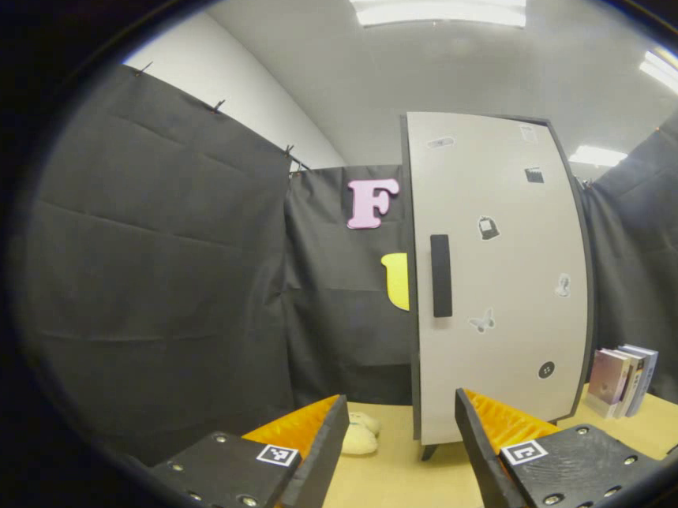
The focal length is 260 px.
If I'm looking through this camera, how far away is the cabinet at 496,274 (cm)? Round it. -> 35 cm from the camera.
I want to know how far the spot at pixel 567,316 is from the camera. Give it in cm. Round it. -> That's 30 cm.
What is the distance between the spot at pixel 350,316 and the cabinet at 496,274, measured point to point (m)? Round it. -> 0.90 m
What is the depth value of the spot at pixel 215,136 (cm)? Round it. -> About 97 cm.
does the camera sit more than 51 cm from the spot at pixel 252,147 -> yes
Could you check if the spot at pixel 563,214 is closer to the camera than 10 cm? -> no
